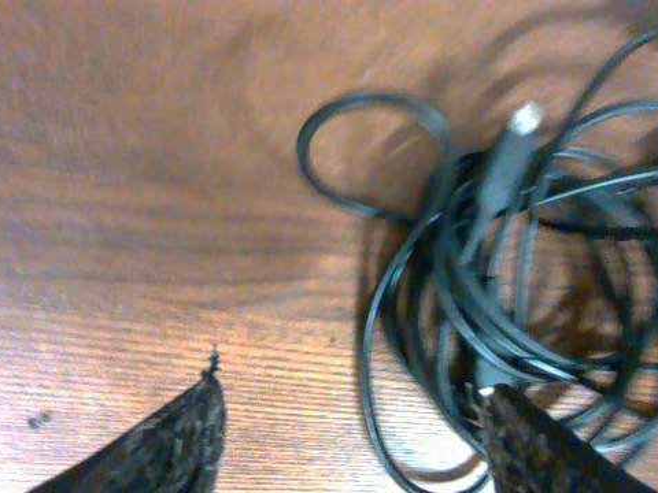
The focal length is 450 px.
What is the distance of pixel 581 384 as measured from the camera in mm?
141

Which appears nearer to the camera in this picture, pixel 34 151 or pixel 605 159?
pixel 34 151

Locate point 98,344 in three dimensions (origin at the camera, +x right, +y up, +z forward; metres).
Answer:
(-0.067, -0.029, 0.135)

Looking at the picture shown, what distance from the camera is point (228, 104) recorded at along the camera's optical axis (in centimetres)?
14.3

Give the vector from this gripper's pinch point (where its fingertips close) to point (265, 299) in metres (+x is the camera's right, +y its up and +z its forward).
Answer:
(-0.026, 0.017, 0.046)

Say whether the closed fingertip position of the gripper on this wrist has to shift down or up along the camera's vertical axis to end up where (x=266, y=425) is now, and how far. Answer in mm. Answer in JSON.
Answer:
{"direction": "down", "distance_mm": 22}

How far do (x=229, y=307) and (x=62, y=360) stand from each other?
0.160 ft

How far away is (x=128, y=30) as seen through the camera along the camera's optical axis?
0.14 meters

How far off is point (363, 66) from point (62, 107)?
0.09 m

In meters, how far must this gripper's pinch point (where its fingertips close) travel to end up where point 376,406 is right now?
0.05

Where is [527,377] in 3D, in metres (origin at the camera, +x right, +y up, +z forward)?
(0.063, -0.042, 0.136)

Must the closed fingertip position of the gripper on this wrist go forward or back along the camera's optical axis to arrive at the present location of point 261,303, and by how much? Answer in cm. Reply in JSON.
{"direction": "forward", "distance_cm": 4.6}

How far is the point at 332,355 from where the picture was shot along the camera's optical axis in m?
0.14

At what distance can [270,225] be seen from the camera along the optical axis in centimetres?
14.3

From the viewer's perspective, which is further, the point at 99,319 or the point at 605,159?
the point at 605,159

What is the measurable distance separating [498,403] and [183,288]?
0.10 meters

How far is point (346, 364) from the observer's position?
14.3cm

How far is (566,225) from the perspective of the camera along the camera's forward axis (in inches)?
5.95

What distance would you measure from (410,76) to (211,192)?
0.08 m

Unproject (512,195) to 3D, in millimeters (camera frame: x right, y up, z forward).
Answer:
(58, 16, 136)

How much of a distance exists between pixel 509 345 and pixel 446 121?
7.7 cm

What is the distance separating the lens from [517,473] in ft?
0.26

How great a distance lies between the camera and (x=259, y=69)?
14.5cm
